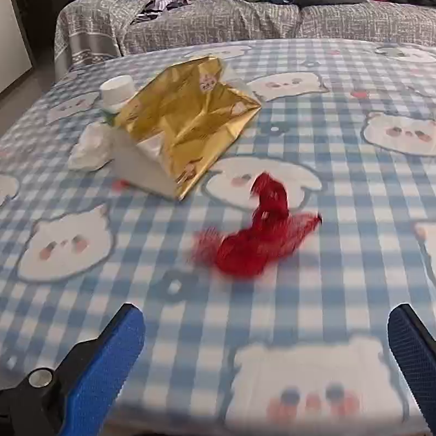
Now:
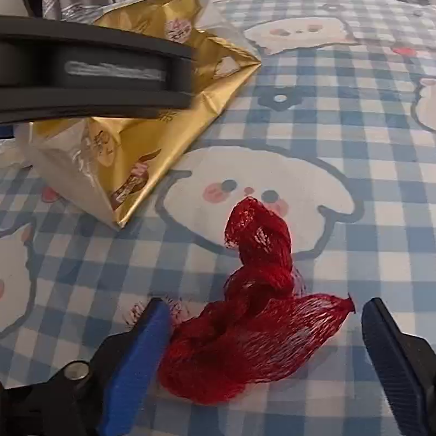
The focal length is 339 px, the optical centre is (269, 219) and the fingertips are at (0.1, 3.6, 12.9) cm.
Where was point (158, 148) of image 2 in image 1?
[201, 156]
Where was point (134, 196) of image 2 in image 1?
[187, 183]
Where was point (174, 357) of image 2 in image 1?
[224, 251]
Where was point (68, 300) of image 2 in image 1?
[144, 242]
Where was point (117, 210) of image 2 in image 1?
[178, 189]
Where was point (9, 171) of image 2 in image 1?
[77, 174]
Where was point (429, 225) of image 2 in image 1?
[368, 194]
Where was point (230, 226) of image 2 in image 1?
[254, 187]
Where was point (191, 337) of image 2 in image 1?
[233, 240]
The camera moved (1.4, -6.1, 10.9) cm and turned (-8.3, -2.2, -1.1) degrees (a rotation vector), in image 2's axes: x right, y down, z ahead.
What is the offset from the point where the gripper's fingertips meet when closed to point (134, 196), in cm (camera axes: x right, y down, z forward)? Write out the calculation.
Match in image 1: (187, 183)
Lens distortion: too large to triangulate
Depth ≈ 16.8 cm
Right of the camera ≈ -7.1 cm
Down from the camera ≈ -1.2 cm
Offset = (right, down, depth) - fingertips = (-7.1, -1.2, 16.8) - (0.1, 3.6, 12.9) = (-7.2, -4.8, 3.9) cm
Would the fingertips close on that exact spot? no
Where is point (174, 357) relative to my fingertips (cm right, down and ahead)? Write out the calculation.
Match in image 1: (224, 251)
Lens distortion: too large to triangulate
Depth ≈ 11.1 cm
Right of the camera ≈ -3.4 cm
Down from the camera ≈ 5.0 cm
Offset = (right, down, depth) - fingertips = (-3.4, 5.0, 11.1) - (0.1, 3.6, 12.9) = (-3.5, 1.4, -1.8) cm
Would the fingertips close on that exact spot? maybe
